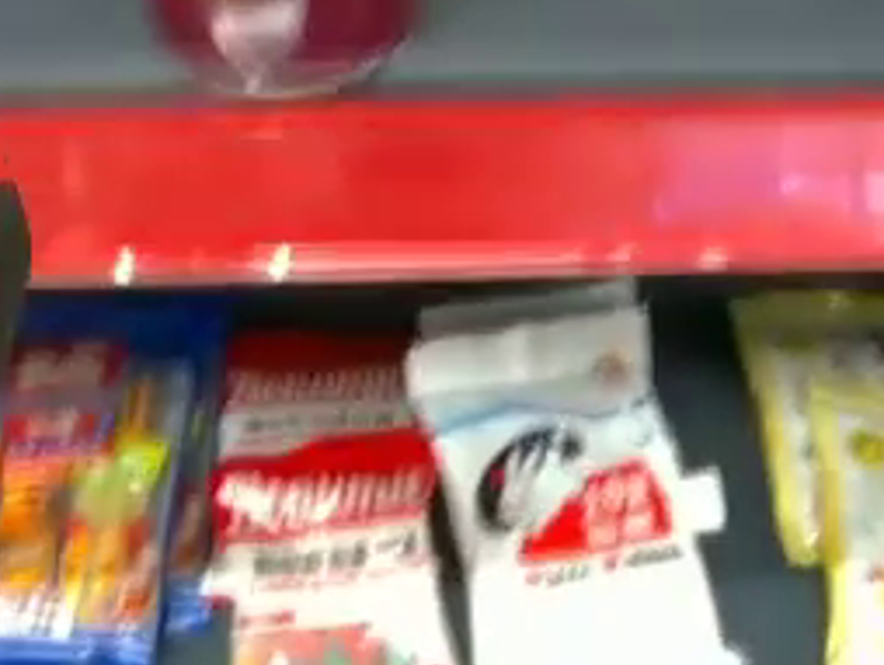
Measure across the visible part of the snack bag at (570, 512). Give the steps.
Real size ≈ 12.5 cm
Edges: (461, 543), (682, 482)
Apparent size = sqrt((682 - 461)^2 + (543 - 482)^2) = 229 px
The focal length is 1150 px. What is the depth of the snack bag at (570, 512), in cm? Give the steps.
Depth = focal length * real size / apparent size = 1150 * 12.5 / 229 = 62.8 cm
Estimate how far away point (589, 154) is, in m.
0.258
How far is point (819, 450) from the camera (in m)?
0.654
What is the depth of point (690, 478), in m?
0.637
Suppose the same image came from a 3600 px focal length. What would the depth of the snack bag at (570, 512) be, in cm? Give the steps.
Depth = focal length * real size / apparent size = 3600 * 12.5 / 229 = 196.5 cm
